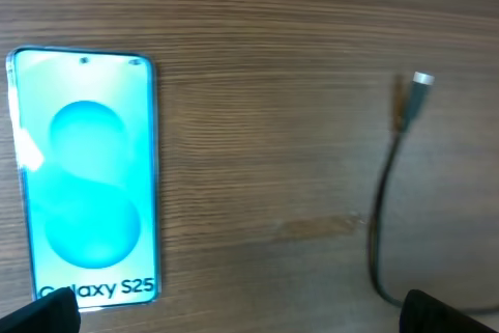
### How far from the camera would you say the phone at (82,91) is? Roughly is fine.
18 centimetres.

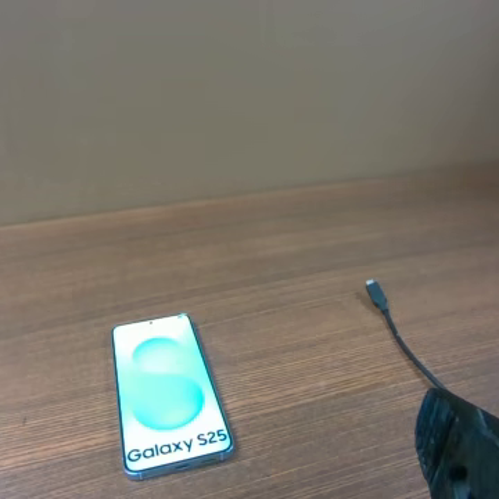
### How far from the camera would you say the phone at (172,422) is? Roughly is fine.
30 centimetres.

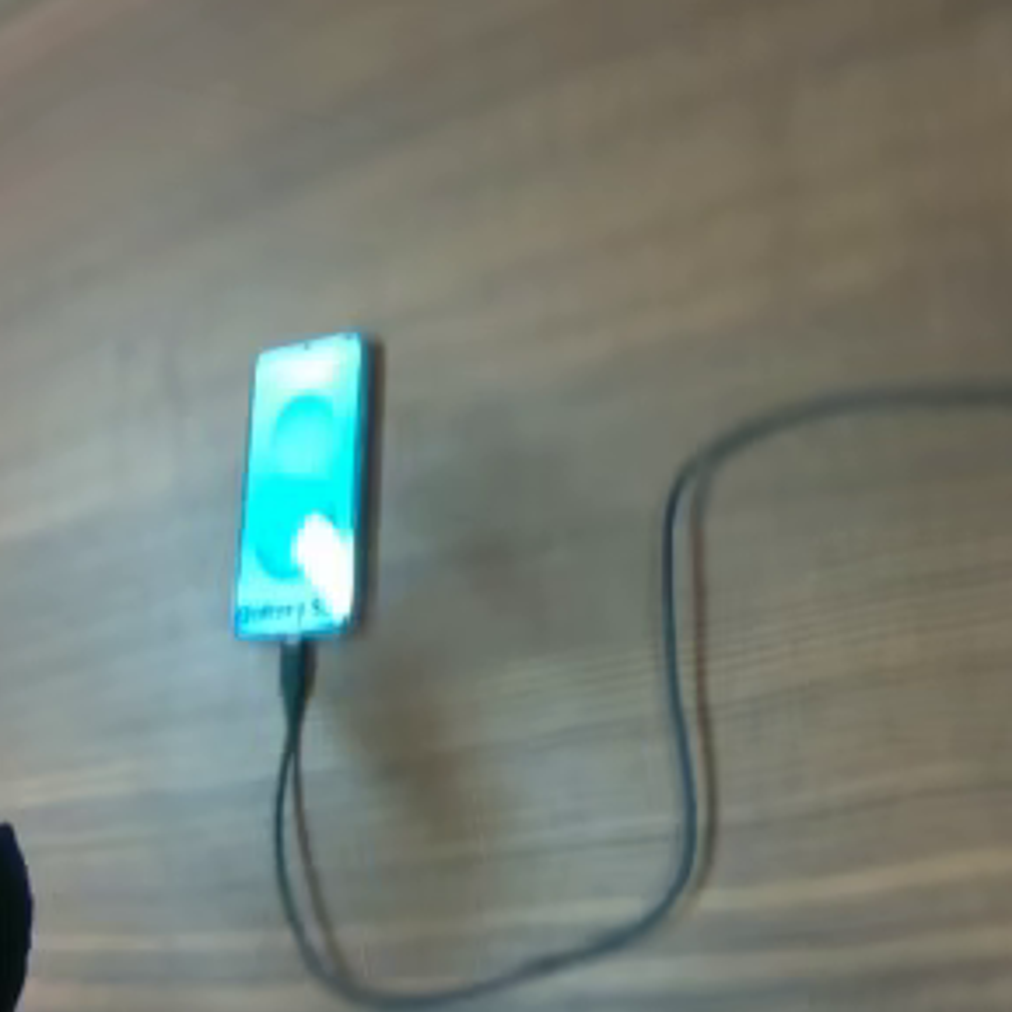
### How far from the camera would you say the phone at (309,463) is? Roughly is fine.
54 centimetres.

